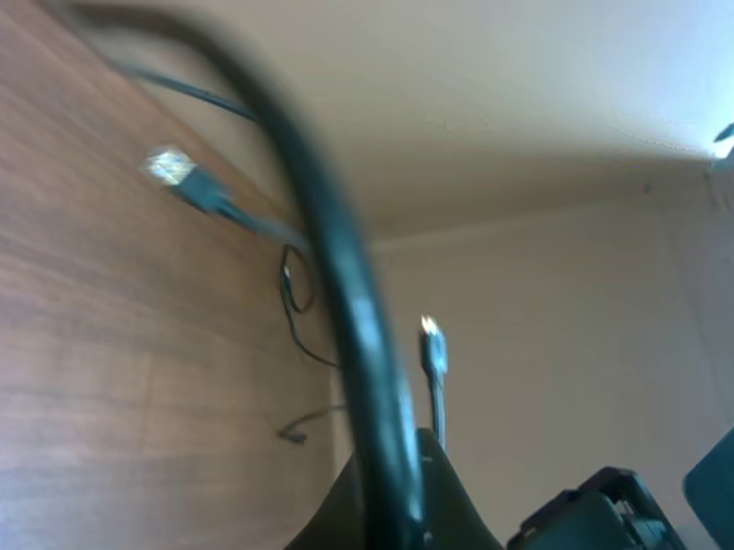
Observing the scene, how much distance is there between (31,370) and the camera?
0.388 meters

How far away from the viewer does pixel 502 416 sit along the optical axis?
824 mm

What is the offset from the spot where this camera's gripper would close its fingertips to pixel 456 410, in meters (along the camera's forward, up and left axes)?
(0.759, -0.202, -0.150)

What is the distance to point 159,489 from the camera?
490 mm

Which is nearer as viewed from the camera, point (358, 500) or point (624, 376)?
point (358, 500)

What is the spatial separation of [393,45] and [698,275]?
0.632 meters

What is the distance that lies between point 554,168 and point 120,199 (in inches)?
24.30

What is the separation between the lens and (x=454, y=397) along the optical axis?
86.1 cm

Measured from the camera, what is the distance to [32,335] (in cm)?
39.4

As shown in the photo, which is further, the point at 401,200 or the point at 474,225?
the point at 474,225

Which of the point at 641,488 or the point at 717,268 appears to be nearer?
the point at 641,488

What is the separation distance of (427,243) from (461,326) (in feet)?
0.582

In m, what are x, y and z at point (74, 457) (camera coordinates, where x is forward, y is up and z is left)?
(0.410, -0.146, 0.233)

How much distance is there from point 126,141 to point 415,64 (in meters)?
0.316

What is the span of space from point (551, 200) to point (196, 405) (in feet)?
2.204

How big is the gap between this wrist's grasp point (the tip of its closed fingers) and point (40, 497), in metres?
0.396

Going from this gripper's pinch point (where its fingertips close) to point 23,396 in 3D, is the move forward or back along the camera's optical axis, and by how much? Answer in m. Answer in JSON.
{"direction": "forward", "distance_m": 0.285}

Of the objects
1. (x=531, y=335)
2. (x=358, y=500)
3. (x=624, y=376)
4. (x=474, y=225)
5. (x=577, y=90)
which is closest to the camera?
(x=358, y=500)

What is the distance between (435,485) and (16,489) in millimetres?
408

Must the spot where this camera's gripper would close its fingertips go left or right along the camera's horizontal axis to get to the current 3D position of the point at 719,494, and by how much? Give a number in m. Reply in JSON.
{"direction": "right", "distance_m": 0.097}

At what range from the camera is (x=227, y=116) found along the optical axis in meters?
0.625

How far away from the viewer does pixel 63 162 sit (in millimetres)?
448

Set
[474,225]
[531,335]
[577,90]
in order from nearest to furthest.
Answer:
1. [577,90]
2. [531,335]
3. [474,225]

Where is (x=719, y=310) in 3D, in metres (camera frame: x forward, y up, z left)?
(0.754, -0.058, -0.568)

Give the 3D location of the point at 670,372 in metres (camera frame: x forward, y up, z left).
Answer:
(0.754, -0.156, -0.485)

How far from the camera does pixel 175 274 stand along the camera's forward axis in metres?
0.564

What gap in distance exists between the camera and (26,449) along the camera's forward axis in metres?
0.374
